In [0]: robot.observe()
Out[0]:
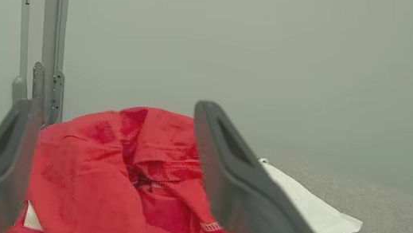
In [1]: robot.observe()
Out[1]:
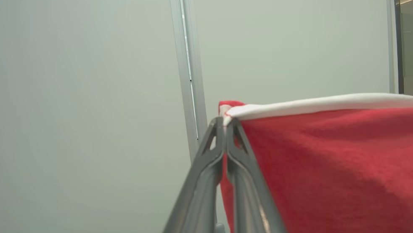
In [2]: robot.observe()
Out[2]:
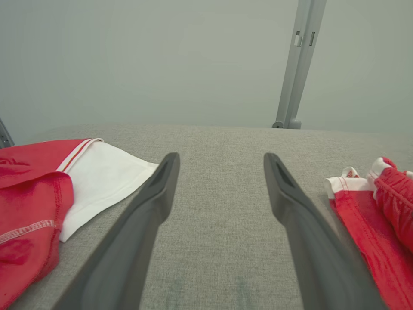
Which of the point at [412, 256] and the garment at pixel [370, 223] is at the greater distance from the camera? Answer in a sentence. It would be the garment at pixel [370, 223].
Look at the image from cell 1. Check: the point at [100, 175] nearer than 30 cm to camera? No.
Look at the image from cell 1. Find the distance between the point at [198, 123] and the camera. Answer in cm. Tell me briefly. Estimated at 69.7 cm.
